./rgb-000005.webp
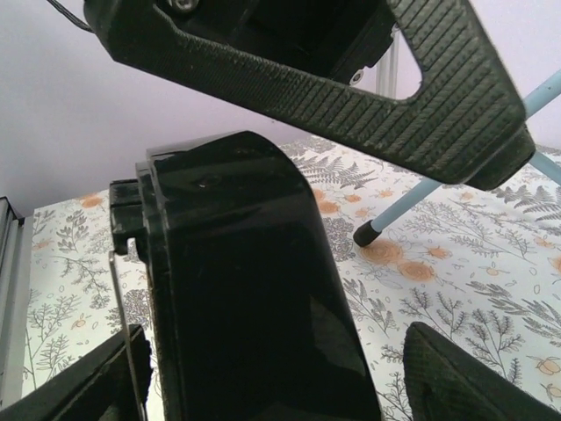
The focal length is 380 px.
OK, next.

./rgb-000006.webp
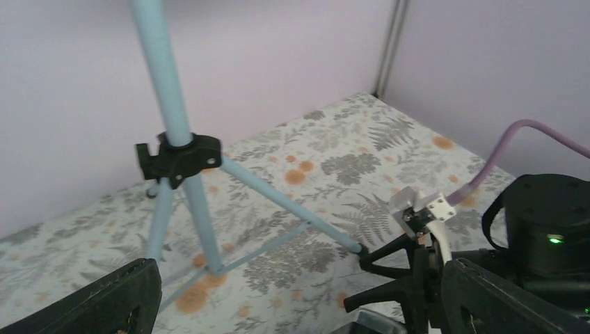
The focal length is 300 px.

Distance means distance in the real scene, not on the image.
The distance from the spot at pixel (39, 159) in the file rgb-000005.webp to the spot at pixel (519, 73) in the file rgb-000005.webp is 74.1 cm.
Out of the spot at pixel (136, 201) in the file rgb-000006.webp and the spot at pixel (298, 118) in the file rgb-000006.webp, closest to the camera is the spot at pixel (136, 201) in the file rgb-000006.webp.
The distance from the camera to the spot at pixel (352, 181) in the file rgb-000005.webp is 52.0 cm.
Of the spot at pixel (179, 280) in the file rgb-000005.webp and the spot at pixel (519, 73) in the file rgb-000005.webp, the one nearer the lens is the spot at pixel (179, 280) in the file rgb-000005.webp.
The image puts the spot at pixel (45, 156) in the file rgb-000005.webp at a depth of 55.8 cm.
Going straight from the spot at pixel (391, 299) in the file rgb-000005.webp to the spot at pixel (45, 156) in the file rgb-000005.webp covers 53.2 cm.
